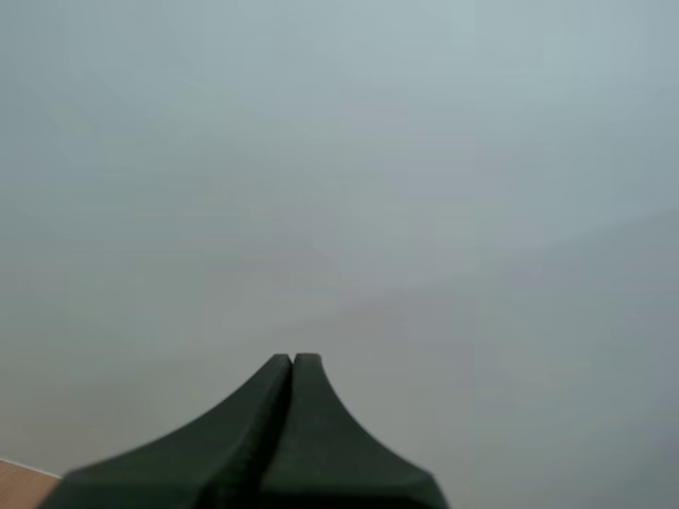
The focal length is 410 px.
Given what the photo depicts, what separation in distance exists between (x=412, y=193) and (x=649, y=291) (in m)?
0.208

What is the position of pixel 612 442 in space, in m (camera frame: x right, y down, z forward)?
(0.247, 0.168, 0.371)

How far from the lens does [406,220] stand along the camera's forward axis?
0.327 m

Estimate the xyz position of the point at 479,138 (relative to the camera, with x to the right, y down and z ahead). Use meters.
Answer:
(0.102, -0.090, 0.305)

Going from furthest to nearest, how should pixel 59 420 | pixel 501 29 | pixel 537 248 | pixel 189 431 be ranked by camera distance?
pixel 59 420 → pixel 537 248 → pixel 501 29 → pixel 189 431

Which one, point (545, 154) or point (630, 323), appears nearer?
point (545, 154)

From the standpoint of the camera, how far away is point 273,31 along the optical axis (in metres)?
0.295

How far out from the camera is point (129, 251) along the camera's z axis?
357 millimetres

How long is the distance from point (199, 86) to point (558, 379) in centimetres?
38.1

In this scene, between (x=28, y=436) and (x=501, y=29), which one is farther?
(x=28, y=436)

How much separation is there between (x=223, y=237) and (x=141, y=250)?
0.250ft

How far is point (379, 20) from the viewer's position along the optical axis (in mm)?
293

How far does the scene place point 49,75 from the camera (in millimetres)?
318

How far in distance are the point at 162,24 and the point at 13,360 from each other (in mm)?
359

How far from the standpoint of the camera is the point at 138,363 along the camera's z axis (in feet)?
1.296

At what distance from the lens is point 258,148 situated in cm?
32.0

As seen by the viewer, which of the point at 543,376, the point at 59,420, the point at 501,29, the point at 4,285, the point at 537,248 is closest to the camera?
the point at 501,29

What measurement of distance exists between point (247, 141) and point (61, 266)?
21.3 centimetres

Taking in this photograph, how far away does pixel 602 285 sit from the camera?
32.8 centimetres

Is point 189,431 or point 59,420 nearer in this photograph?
point 189,431

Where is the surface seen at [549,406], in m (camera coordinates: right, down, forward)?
(0.185, 0.133, 0.365)

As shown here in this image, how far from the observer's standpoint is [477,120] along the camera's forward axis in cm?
30.2

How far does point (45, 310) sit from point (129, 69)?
0.240 metres
